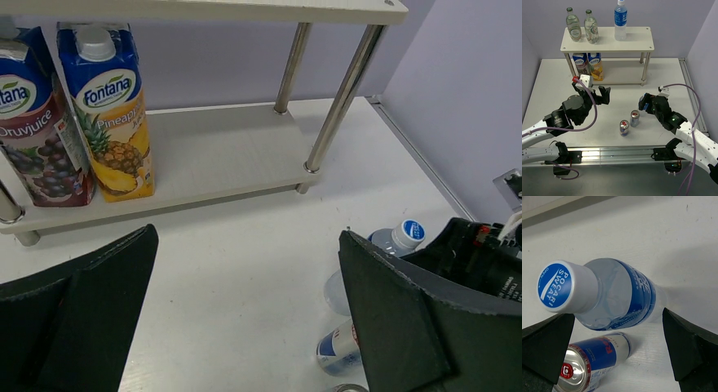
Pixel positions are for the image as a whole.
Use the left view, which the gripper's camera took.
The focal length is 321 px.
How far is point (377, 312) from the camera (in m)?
0.102
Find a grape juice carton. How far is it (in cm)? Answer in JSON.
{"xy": [33, 131], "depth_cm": 32.0}
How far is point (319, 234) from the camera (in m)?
0.574
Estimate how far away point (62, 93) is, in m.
0.342
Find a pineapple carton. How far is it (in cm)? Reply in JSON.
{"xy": [110, 114], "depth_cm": 33.9}
